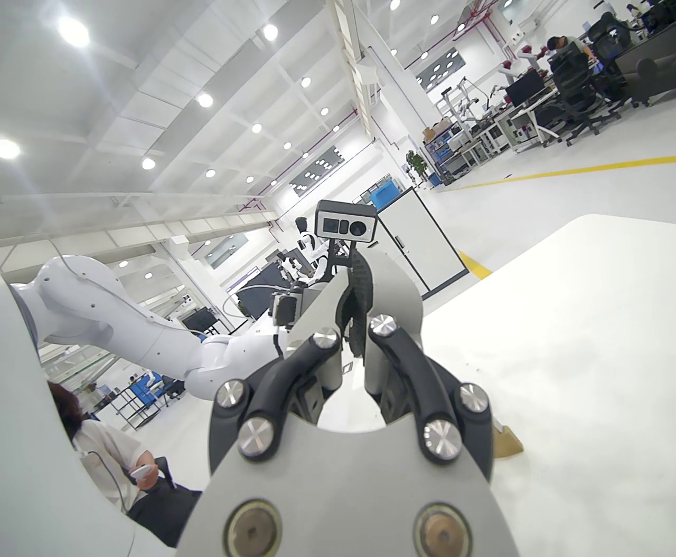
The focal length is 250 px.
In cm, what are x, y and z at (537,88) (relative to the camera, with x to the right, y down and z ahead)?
(302.0, -271.5, 362.8)

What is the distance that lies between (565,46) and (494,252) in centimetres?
324.2

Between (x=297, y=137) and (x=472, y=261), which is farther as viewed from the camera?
(x=297, y=137)

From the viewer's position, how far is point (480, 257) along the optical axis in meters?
2.26

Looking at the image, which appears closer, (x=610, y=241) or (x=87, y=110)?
(x=610, y=241)

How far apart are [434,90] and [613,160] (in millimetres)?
5435

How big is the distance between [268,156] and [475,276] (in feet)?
16.70

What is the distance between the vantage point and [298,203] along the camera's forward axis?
6.30 meters

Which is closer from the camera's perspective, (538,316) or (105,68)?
(538,316)

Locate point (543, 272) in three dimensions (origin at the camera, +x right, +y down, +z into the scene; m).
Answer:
(0.362, 0.013, 0.437)

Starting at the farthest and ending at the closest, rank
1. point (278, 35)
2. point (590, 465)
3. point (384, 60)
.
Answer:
point (384, 60), point (278, 35), point (590, 465)

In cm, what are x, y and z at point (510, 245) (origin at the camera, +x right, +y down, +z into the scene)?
(141.9, -16.5, 207.3)

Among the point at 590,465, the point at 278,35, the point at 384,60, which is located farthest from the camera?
the point at 384,60

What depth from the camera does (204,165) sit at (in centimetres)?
450.4

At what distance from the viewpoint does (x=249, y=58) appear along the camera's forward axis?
324.0cm

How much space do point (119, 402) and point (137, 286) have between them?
7.643 feet

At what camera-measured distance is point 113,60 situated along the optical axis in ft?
7.27

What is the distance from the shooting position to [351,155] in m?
6.33

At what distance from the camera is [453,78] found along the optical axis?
6.03m

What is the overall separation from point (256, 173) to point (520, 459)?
633.5 cm

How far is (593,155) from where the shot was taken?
2.39 m

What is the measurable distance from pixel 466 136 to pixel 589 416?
6.50m

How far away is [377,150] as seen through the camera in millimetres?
6127
